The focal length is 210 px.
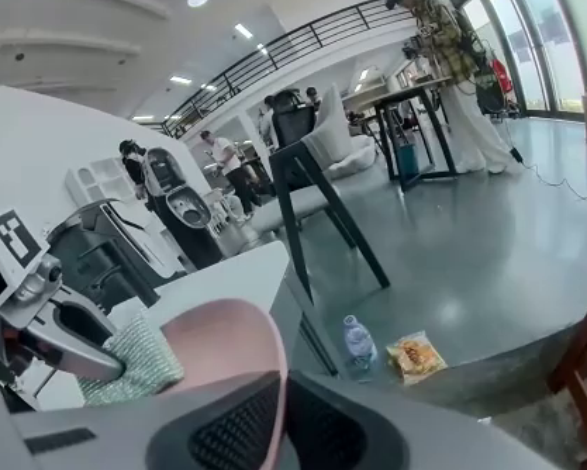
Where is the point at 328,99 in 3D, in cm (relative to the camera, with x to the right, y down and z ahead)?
(12.3, -48.1, 69.6)

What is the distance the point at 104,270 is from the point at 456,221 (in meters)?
1.432

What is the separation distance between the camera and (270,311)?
0.244 metres

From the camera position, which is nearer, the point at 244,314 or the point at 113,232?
the point at 244,314

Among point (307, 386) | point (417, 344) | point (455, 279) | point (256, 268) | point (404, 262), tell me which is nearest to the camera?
point (307, 386)

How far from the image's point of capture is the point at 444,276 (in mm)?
719

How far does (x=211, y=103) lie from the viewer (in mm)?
5190

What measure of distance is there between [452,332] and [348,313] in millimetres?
375

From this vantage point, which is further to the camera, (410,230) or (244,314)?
(410,230)

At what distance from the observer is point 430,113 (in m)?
1.364

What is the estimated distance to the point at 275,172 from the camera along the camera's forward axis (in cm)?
63.4

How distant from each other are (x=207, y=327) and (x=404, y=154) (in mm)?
2074

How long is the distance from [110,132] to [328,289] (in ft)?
12.286

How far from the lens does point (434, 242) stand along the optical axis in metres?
0.924

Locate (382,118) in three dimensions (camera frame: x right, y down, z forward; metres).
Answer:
(0.758, -1.022, 1.694)

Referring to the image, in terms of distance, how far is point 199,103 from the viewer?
5.342 meters

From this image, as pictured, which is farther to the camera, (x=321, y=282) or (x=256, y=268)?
(x=321, y=282)

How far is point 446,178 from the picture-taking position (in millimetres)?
1543

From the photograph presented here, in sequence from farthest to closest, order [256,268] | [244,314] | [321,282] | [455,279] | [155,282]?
1. [155,282]
2. [321,282]
3. [455,279]
4. [256,268]
5. [244,314]

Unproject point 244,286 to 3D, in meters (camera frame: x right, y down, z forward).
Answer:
(-0.076, 0.078, 0.313)

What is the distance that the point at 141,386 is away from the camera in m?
0.142

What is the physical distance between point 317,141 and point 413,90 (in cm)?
126.3

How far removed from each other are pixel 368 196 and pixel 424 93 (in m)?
0.952
